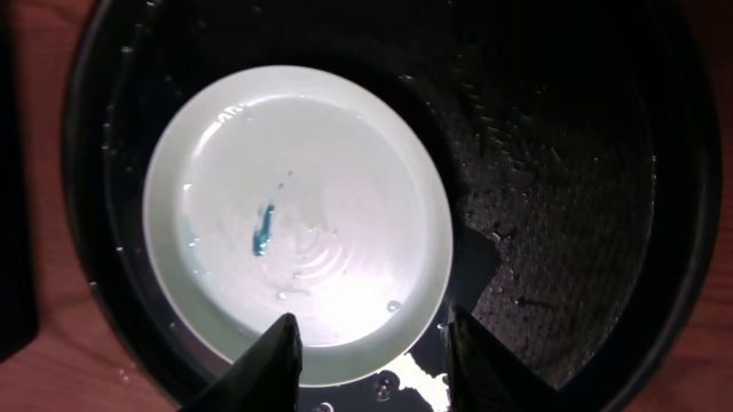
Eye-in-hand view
> If you measured from the camera, would pixel (x=48, y=109) or pixel (x=316, y=98) be closer?
A) pixel (x=48, y=109) B) pixel (x=316, y=98)
B
> Say how much deeper pixel (x=58, y=234) sits than pixel (x=246, y=42).
A) 0.04 m B) 0.02 m C) 0.07 m D) 0.12 m
C
> the camera and pixel (x=113, y=201) less than 0.2 m apart?
A) Yes B) No
B
> What's the range from the camera to pixel (x=42, y=292)?
A) 0.12 m B) 0.19 m C) 0.30 m
C
> Using depth, how far is pixel (x=48, y=109) from pixel (x=58, y=234)?
A) 0.09 m B) 0.05 m
A
